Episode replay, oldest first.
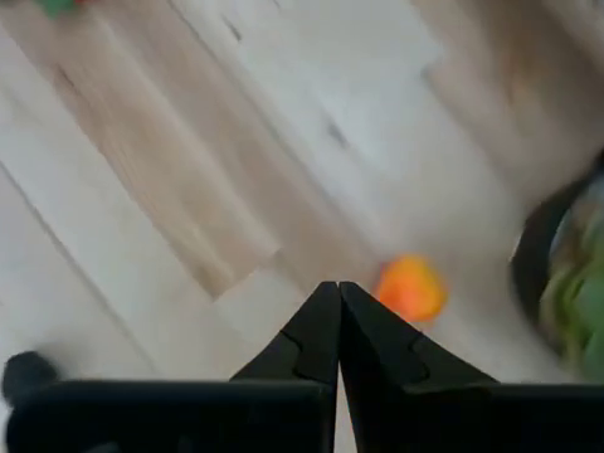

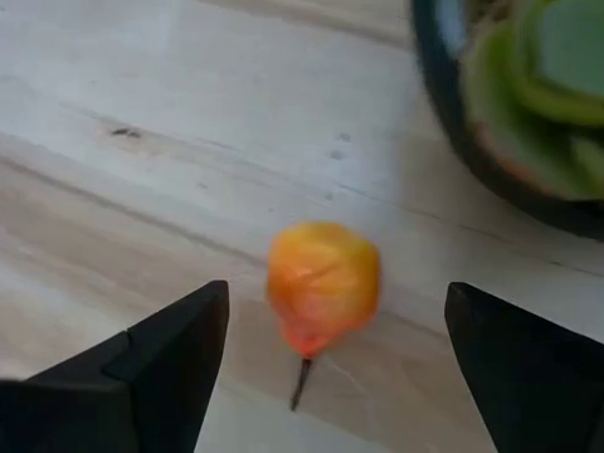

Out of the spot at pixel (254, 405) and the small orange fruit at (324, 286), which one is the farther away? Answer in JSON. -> {"result": "spot at pixel (254, 405)"}
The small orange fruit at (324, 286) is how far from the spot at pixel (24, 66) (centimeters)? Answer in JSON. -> {"result_cm": 14.2}
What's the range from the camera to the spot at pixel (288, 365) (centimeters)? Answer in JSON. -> {"result_cm": 12.1}
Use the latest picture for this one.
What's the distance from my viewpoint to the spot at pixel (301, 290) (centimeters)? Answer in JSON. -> {"result_cm": 9.7}
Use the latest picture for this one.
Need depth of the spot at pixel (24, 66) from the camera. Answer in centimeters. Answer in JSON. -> {"result_cm": 15.1}
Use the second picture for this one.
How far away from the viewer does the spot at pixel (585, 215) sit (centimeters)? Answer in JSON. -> {"result_cm": 6.1}
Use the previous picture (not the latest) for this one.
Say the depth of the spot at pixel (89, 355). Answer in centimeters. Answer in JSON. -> {"result_cm": 21.0}
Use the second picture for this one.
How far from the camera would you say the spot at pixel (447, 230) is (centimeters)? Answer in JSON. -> {"result_cm": 11.9}
